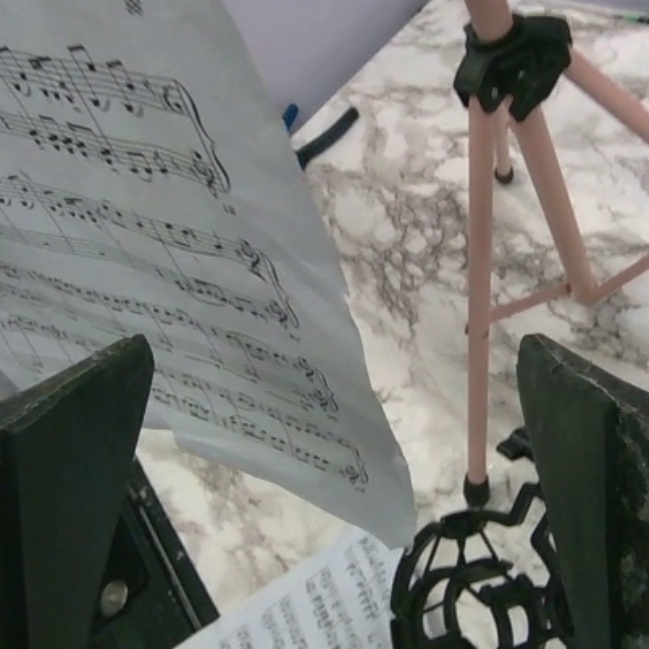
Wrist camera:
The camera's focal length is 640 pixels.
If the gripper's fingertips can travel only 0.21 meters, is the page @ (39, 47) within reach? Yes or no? Yes
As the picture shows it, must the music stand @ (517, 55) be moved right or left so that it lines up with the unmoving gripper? Left
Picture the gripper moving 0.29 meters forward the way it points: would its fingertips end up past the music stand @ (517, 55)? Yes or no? Yes
